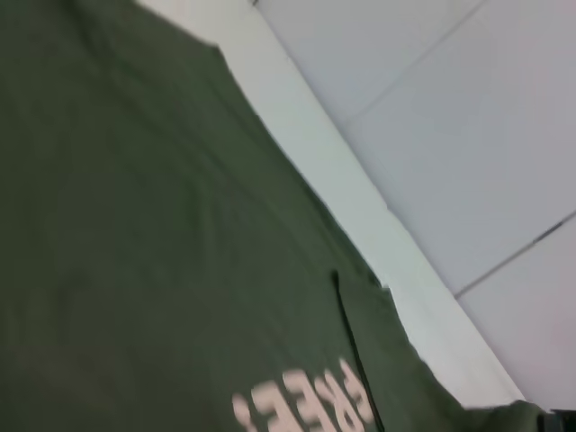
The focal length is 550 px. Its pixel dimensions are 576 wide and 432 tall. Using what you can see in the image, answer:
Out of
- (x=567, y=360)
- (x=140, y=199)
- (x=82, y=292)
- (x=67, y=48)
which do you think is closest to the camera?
(x=82, y=292)

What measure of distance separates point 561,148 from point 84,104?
0.744 m

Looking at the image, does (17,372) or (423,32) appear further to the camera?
(423,32)

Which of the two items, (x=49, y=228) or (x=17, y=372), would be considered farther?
(x=49, y=228)

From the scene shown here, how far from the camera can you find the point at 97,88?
0.449m

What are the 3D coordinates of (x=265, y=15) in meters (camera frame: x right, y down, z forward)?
(-0.039, -0.461, 1.247)

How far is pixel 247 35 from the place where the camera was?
3.309ft

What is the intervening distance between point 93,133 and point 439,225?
699 mm

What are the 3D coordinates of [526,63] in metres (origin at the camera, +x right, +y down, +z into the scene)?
(0.405, -0.260, 0.922)

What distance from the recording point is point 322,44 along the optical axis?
1.150m

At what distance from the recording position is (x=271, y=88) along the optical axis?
89.2cm

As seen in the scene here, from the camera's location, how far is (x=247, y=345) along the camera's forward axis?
14.61 inches

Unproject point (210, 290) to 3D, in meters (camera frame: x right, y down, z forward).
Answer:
(-0.050, 0.049, 0.381)

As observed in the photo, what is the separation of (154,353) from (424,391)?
1.051 feet

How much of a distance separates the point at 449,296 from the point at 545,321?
0.144 m

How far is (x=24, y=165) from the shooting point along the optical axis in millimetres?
321

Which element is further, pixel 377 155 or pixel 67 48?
pixel 377 155

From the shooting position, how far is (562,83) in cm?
88.5

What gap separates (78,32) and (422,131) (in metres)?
0.674

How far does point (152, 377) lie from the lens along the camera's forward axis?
288mm

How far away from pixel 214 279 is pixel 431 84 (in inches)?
29.60

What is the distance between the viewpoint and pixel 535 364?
85.1 cm

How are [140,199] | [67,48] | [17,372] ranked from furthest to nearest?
[67,48]
[140,199]
[17,372]
